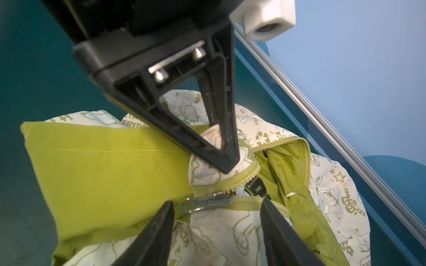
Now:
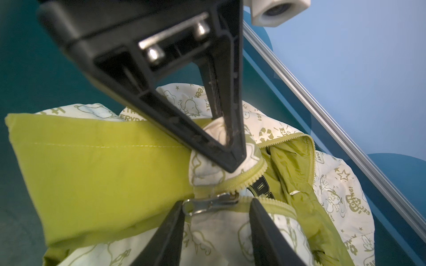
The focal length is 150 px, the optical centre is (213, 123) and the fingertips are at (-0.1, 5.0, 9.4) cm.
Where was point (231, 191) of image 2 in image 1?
[227, 190]
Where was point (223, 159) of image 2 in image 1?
[219, 162]
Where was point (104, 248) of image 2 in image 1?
[108, 247]
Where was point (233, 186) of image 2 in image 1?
[229, 185]
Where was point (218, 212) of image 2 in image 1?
[215, 210]
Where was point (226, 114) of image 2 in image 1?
[221, 122]
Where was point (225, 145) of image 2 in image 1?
[220, 150]
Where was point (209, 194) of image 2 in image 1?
[207, 193]
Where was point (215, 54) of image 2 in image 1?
[211, 70]
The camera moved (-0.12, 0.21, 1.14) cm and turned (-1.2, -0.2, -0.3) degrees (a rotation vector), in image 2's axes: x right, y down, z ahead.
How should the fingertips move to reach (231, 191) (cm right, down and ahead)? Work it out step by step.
Same point in image 1: (227, 190)
Lens distortion: small
With the camera's turn undone = (227, 190) rotated by (1.2, 0.2, 0.3) degrees = (227, 186)
Shift in y = 186 - 191 = -5 px, too small to triangulate
Estimated depth ~ 9.0 cm
Right of the camera ~ 1.1 cm
Down from the camera ~ 3.8 cm
Offset = (right, down, depth) - fingertips = (1.1, 3.8, 9.0) - (-0.1, 5.0, 9.4) = (1.2, -1.2, -0.4) cm
Is that point where the fingertips would close? maybe
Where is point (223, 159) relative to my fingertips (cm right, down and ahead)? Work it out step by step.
Same point in image 1: (219, 162)
Lens distortion: small
With the camera's turn undone = (219, 162) rotated by (1.2, 0.2, 0.3) degrees = (219, 159)
Shift in x = 219 - 223 = -4 px, too small to triangulate
Estimated depth ~ 8.3 cm
Right of the camera = (x - centre x) * depth / focal length = (223 - 213) * 8.3 / 150 = 0.6 cm
Down from the camera = (y - centre y) * depth / focal length = (159 - 123) * 8.3 / 150 = 2.0 cm
Offset = (right, down, depth) - fingertips = (0.6, 2.0, 8.3) - (-0.1, 5.0, 9.4) = (0.7, -3.0, -1.1) cm
Is that point where the fingertips would close? no
